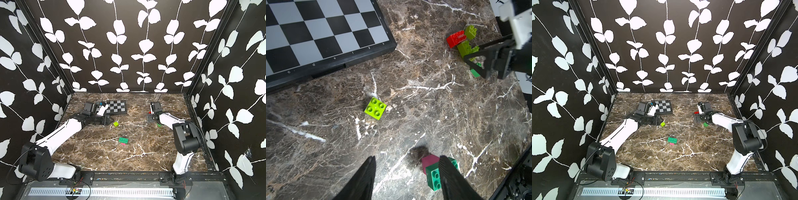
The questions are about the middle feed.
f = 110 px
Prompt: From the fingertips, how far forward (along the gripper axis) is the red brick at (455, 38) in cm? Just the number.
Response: 32.1

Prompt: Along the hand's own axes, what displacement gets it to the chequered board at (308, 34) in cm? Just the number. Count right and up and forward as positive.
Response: [-15.5, 9.1, 14.1]

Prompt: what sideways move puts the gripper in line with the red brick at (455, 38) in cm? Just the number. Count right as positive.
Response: 15.5

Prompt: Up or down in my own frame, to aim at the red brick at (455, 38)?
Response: up

